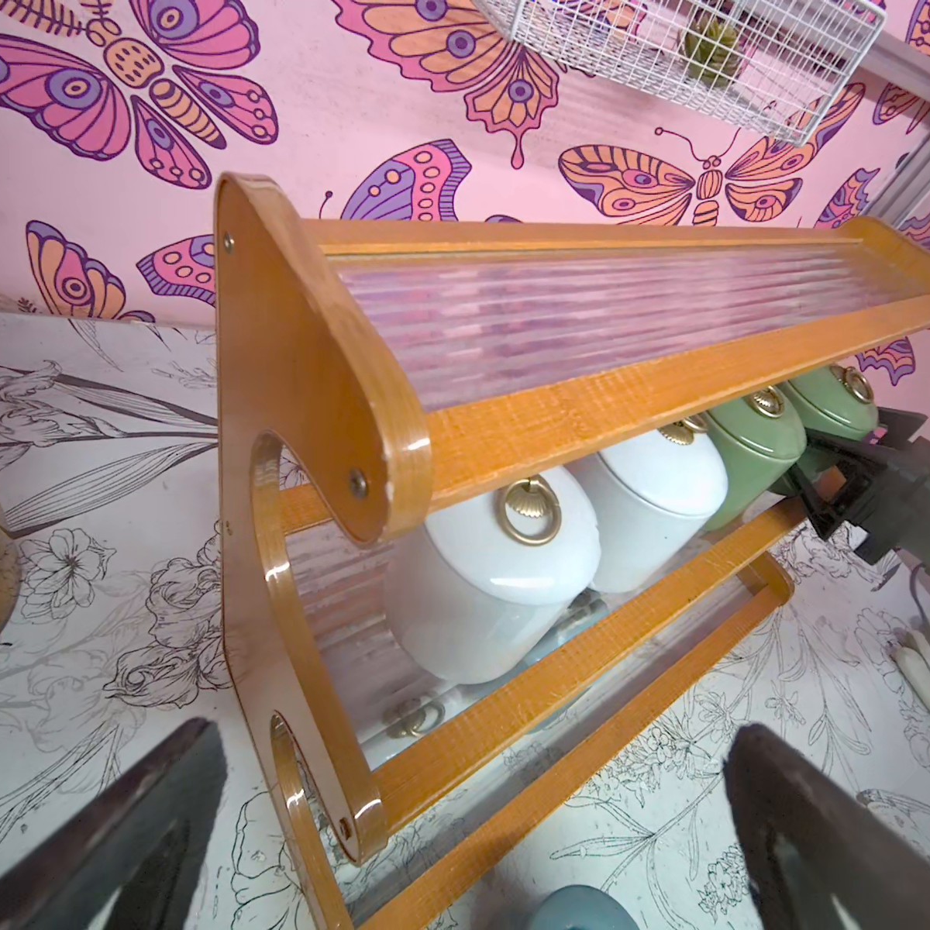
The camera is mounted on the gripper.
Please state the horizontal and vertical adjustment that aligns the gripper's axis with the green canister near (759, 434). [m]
Right: 0.159 m / down: 0.035 m
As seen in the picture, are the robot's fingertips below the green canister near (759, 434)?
Yes
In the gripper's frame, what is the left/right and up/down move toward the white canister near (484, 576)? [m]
Right: 0.002 m / down: 0.026 m
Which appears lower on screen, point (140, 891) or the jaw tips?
Point (140, 891)
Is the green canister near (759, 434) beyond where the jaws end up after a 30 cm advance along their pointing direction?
No
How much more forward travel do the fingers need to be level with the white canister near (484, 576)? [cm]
7.9 cm
